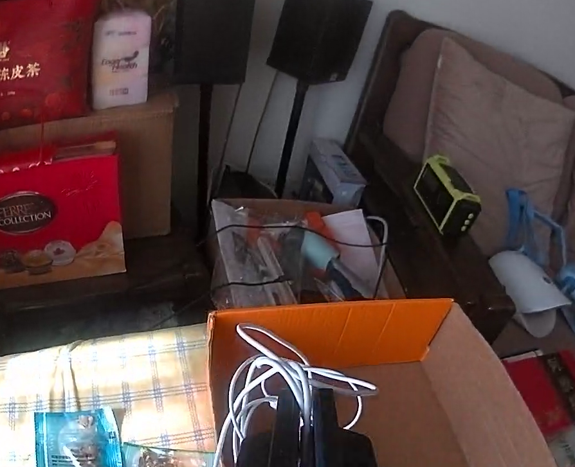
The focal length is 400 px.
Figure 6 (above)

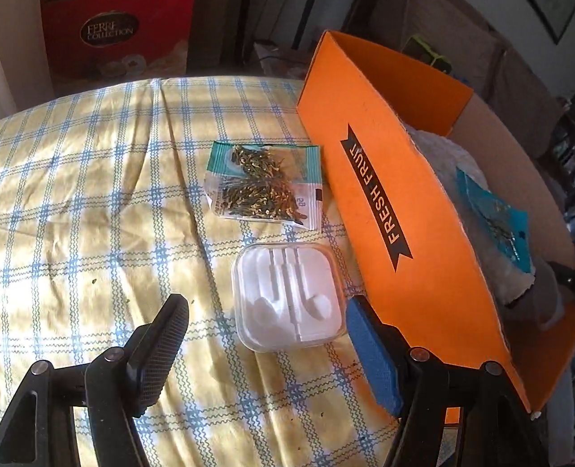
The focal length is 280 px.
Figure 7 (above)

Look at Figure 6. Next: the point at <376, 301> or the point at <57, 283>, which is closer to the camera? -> the point at <376, 301>
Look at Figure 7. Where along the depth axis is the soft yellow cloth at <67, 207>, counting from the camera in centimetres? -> around 14.4 cm
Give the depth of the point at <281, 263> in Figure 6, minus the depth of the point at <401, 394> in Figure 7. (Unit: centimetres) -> 65.8 cm
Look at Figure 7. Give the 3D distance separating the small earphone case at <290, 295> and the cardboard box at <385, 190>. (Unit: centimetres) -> around 8.0 cm
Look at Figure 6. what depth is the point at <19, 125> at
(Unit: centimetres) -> around 50.1 cm
